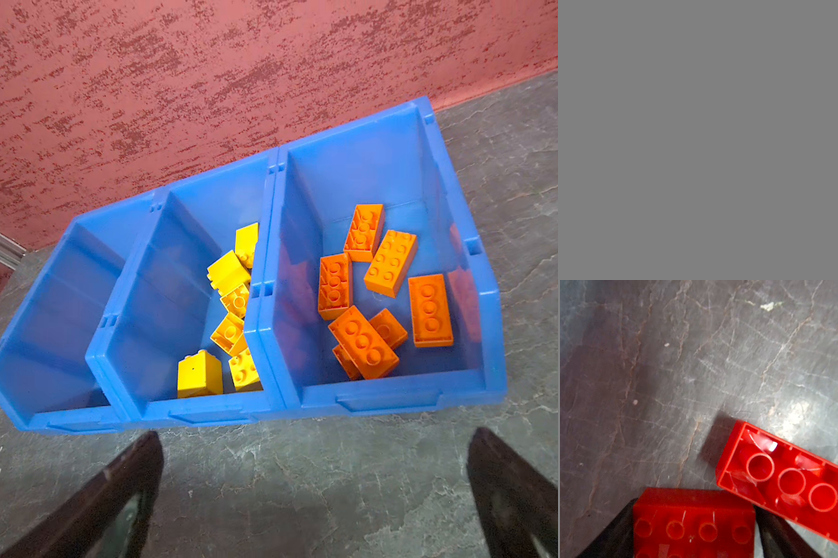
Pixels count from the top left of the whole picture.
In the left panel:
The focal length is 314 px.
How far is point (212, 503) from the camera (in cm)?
27.6
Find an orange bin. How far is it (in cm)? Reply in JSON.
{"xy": [392, 395], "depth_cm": 22.0}
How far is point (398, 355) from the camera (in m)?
0.284
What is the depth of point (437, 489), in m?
0.228
